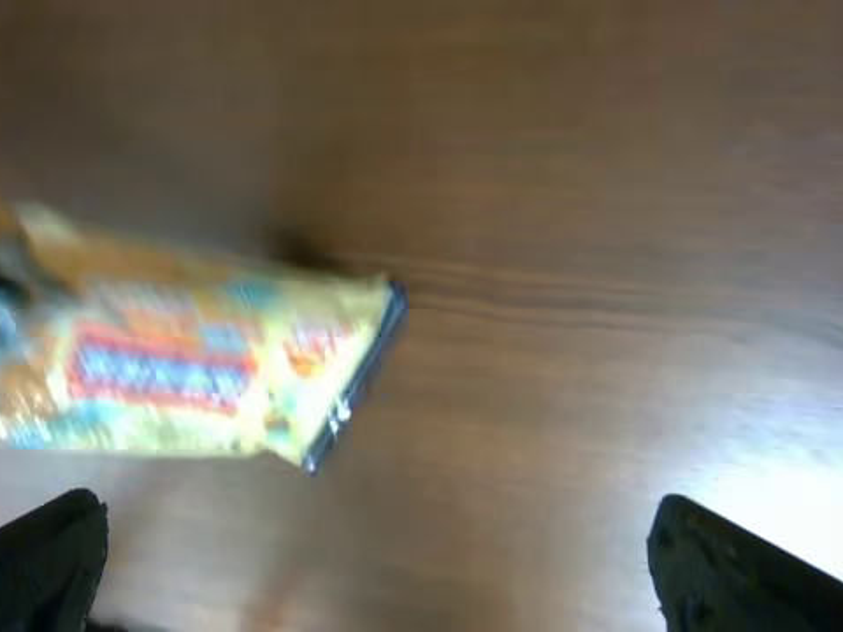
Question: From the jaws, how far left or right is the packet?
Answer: 10.2 cm left

